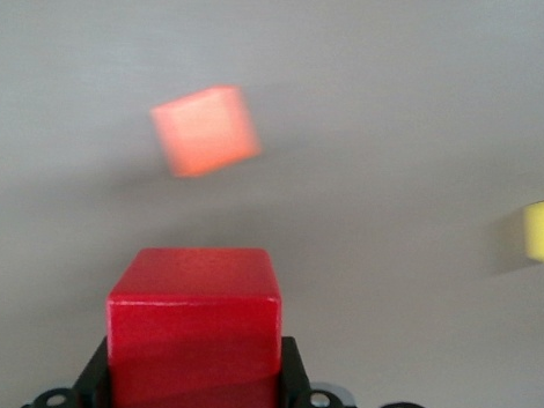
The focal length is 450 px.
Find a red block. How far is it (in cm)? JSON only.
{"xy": [193, 312], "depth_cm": 13.1}
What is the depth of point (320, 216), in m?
0.37
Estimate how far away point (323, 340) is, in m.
0.39
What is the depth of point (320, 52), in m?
0.35
